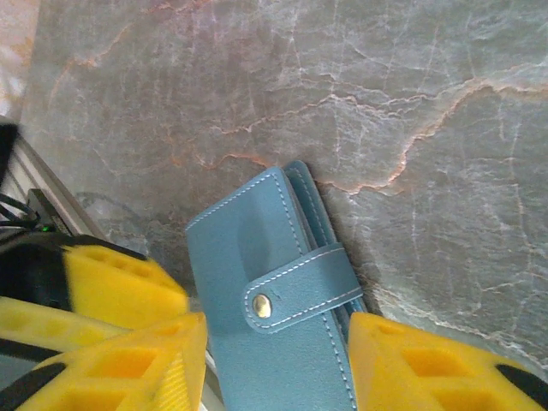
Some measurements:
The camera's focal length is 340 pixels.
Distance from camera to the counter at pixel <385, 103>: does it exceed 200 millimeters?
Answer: Nope
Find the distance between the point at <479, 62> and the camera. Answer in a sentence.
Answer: I'd say 109 millimeters.
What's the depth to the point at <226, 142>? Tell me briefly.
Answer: Depth: 184 millimeters.
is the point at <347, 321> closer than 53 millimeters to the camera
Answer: Nope
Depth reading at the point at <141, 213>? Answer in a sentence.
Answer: Its depth is about 237 millimeters.
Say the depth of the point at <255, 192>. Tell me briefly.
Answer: 146 millimeters from the camera.
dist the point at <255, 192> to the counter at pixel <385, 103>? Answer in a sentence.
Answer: It's about 64 millimeters.
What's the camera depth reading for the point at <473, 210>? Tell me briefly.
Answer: About 109 millimeters.
